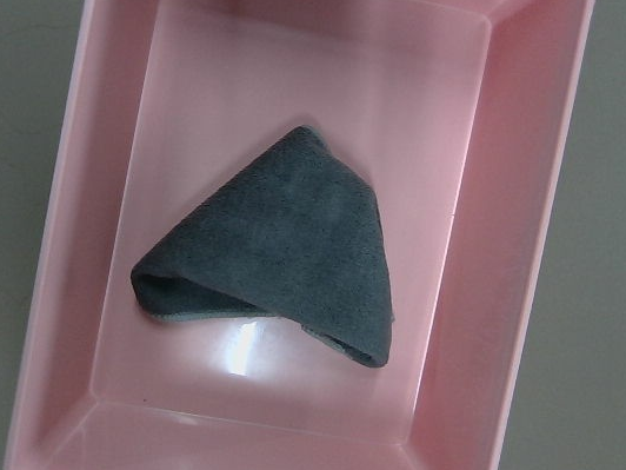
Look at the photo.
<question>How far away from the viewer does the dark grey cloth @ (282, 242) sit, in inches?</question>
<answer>around 13.4in</answer>
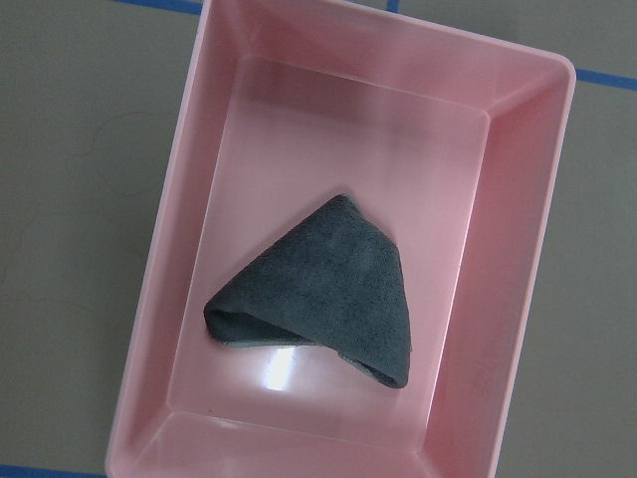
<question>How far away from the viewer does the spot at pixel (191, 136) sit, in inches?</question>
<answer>around 12.1in</answer>
